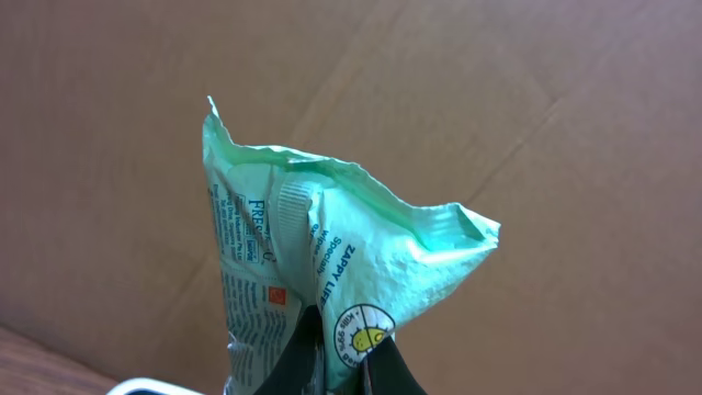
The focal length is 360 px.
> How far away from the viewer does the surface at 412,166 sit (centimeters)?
About 27.6 cm
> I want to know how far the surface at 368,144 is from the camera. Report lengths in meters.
About 0.272 m
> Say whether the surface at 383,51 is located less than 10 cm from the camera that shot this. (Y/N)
N
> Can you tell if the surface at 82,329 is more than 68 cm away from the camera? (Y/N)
N
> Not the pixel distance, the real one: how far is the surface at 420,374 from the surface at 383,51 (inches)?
About 11.2 in
